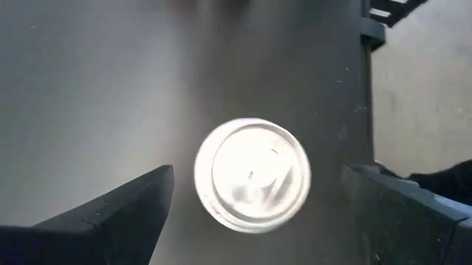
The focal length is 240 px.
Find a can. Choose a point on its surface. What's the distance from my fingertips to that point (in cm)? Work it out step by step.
Where the fingertips would meet: at (260, 176), depth ≈ 11.0 cm
Can: at (253, 176), depth ≈ 12.7 cm
Forward = object depth − fingertip depth = 12.7 − 11.0 = 1.7 cm
Right of the fingertips ≈ -0.2 cm
Down from the fingertips ≈ 0.3 cm
Straight-line distance = √(forward² + right² + down²) = √(1.7² + (-0.2)² + 0.3²) = 1.7 cm
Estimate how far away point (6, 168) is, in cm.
21.1
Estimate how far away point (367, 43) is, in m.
0.308
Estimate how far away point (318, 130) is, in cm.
27.3
